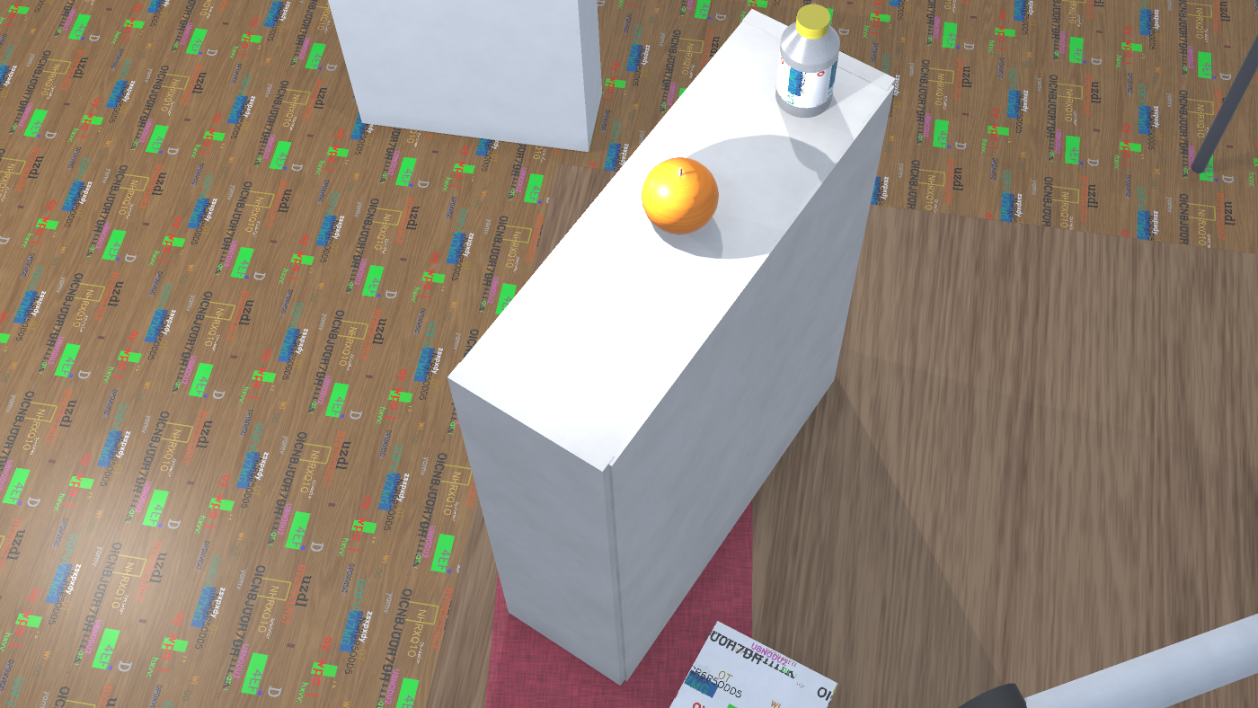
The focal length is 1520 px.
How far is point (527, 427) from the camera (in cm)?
129.1
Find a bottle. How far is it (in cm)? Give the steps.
Location: (807, 63)
Edges: (779, 56), (837, 65)
Size in pixels = √((837 − 779)² + (65 − 56)²) = 59 px
True size ≈ 5.3 cm
Depth = focal length × true size ÷ size in pixels = 1520 × 5.3 ÷ 59 = 136.5 cm
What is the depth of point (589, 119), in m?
3.085
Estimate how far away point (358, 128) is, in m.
3.191
